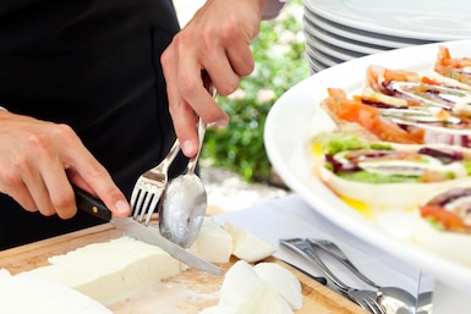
Question: is the metal serving spoon located at <185, 202> thinner than 0.02 m across
Yes or no?
Answer: no

